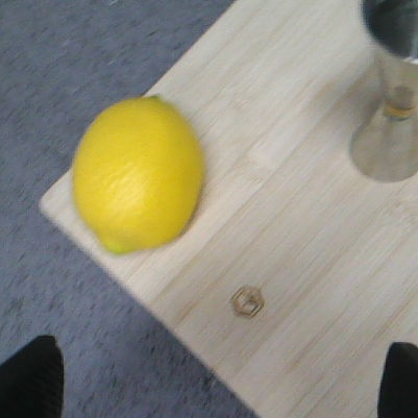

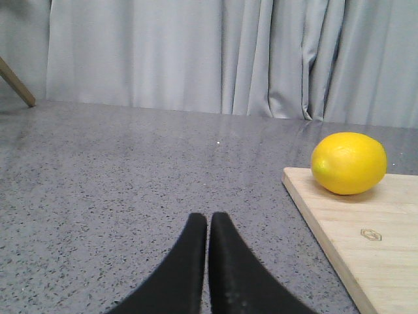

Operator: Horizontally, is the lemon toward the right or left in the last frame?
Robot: right
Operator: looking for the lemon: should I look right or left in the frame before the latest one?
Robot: left
